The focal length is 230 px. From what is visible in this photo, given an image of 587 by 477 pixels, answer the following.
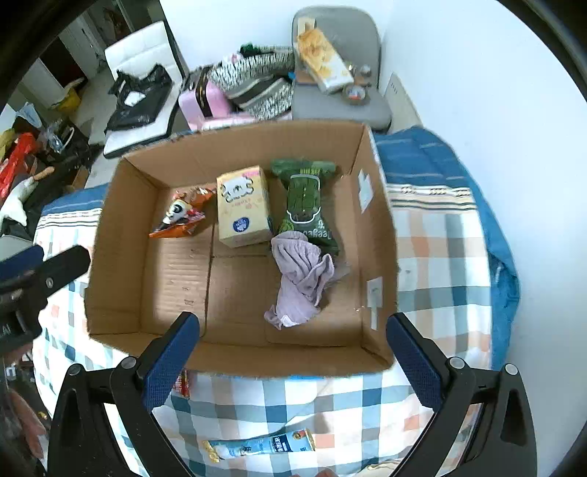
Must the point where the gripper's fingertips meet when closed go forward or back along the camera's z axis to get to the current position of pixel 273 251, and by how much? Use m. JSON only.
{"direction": "forward", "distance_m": 0.112}

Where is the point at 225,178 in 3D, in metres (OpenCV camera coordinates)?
(-0.086, -0.094, 0.284)

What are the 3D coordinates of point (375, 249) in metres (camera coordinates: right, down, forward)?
(0.091, 0.000, 0.231)

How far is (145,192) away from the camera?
0.998 ft

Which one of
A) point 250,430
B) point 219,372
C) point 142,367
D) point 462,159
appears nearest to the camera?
point 142,367

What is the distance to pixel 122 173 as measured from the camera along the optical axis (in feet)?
0.81

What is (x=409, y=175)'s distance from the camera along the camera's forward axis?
30.3 cm

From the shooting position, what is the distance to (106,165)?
126.4cm

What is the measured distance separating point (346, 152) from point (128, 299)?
1.205 ft

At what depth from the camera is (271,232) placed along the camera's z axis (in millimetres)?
272

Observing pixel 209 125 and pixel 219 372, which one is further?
pixel 209 125

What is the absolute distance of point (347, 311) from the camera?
27.2cm

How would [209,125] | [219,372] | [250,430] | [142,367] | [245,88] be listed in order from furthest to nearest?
[209,125], [245,88], [250,430], [219,372], [142,367]

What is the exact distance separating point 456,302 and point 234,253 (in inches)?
13.26

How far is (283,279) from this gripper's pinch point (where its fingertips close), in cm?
11.2

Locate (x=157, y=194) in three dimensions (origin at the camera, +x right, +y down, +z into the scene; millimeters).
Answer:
(-226, -93, 333)

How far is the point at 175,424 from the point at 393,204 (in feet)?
1.57

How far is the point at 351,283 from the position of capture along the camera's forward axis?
0.28 metres

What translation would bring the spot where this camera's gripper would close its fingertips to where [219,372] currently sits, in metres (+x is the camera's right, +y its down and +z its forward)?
(-0.061, 0.069, 0.037)

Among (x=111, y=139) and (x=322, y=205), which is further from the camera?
(x=111, y=139)

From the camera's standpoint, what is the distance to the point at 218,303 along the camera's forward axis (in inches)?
11.26

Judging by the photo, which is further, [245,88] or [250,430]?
[245,88]

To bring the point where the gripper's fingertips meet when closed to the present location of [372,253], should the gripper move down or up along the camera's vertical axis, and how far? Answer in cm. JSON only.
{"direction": "up", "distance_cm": 3.2}

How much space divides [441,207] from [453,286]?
0.12 meters

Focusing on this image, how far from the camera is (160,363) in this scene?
6.6cm

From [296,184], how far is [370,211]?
0.09 m

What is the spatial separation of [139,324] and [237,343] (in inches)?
6.51
